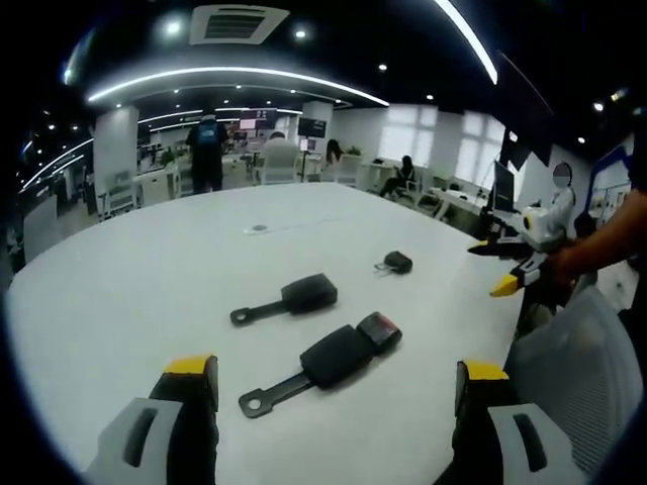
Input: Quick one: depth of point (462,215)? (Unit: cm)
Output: approx. 244 cm
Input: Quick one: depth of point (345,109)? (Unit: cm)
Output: approx. 588 cm
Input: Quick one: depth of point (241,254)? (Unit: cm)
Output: approx. 43 cm
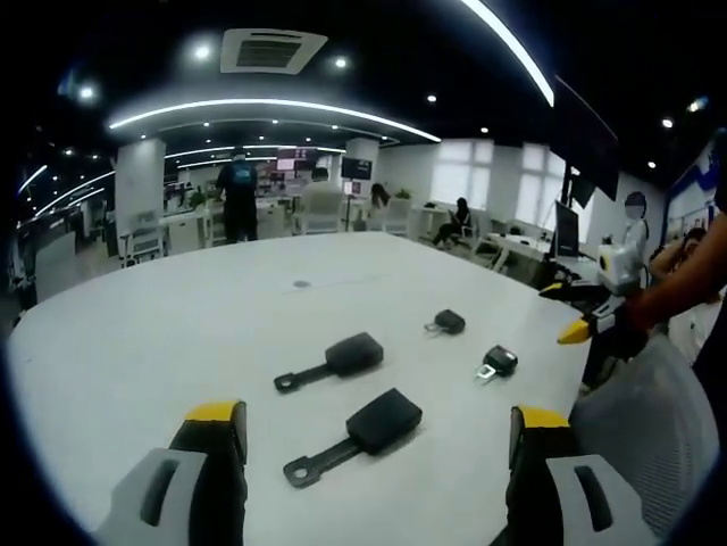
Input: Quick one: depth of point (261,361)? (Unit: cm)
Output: approx. 32 cm
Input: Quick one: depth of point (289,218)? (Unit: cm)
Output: approx. 323 cm
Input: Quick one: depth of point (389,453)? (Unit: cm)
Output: approx. 21 cm
